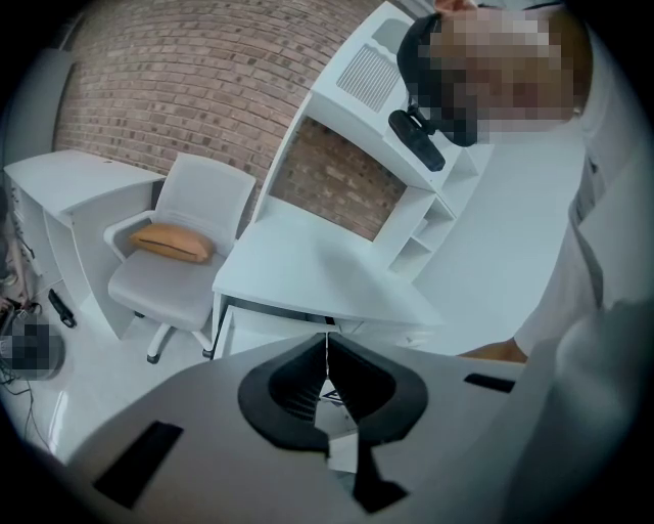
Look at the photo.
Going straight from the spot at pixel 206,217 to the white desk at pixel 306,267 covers 60 centimeters.
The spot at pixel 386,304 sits 54 centimeters from the camera.
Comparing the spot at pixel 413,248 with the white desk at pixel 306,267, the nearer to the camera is the white desk at pixel 306,267.
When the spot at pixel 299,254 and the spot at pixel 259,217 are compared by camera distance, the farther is the spot at pixel 259,217.
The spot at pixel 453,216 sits 74 centimeters from the camera.
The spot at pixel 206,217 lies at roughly 64 centimeters from the camera.
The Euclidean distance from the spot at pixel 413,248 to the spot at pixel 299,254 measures 82 centimeters.
